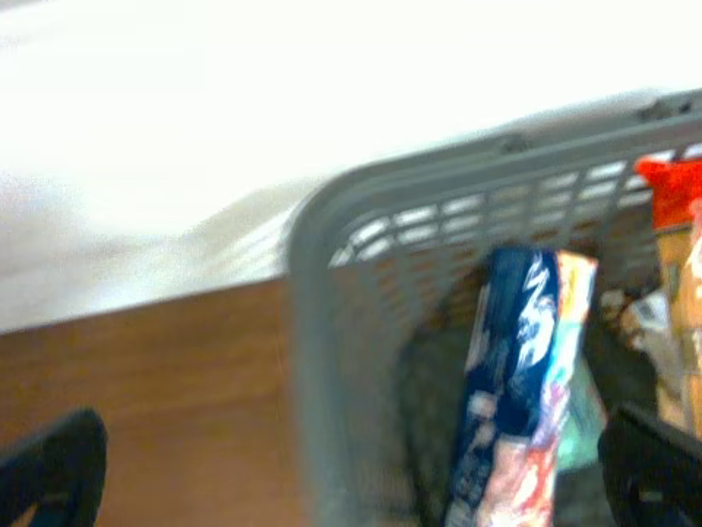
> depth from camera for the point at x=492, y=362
39 centimeters
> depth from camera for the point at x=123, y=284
61 centimeters
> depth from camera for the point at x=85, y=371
62 centimeters
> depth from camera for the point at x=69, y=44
34 centimeters
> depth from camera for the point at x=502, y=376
38 centimeters
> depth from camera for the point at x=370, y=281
39 centimeters
